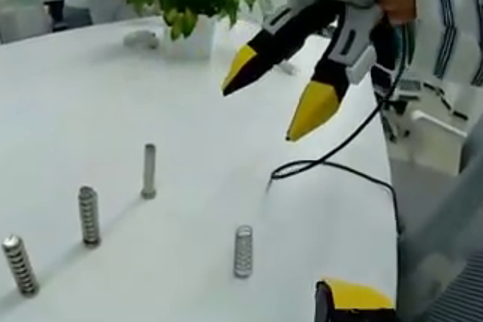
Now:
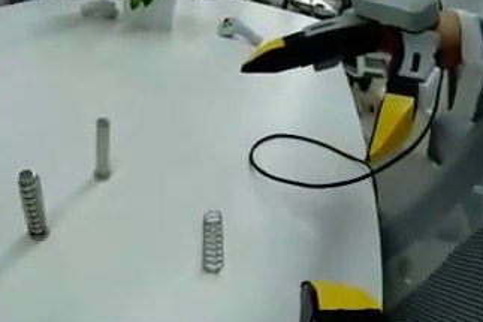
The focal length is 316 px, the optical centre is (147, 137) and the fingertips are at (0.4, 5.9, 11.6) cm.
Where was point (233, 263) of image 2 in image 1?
[261, 272]
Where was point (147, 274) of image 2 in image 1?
[185, 280]
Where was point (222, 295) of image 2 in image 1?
[249, 301]
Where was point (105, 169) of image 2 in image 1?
[151, 189]
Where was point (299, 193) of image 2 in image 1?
[325, 211]
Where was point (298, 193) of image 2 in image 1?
[323, 211]
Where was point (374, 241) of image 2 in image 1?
[392, 254]
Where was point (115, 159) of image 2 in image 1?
[160, 180]
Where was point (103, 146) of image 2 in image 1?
[150, 168]
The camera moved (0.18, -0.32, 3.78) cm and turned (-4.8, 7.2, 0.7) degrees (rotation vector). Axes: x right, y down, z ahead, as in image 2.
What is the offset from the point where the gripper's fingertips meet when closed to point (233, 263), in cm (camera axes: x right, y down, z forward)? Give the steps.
Match in image 1: (261, 272)
Lens distortion: too large to triangulate
Depth by eye ≈ 21.6 cm
Right of the camera ≈ 6.4 cm
Down from the camera ≈ 9.3 cm
Offset = (right, down, depth) - fingertips = (6.4, 9.3, 21.6) - (0.4, 5.9, 11.6) = (6.0, 3.4, 10.0) cm
If I closed now, would that point be between the fingertips? no
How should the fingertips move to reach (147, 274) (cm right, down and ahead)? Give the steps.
Match in image 1: (185, 280)
Lens distortion: too large to triangulate
Depth by eye ≈ 20.4 cm
Right of the camera ≈ 0.0 cm
Down from the camera ≈ 9.4 cm
Offset = (right, down, depth) - fingertips = (0.0, 9.4, 20.4) - (0.4, 5.9, 11.6) = (-0.4, 3.5, 8.8) cm
If I closed now, would that point be between the fingertips? no
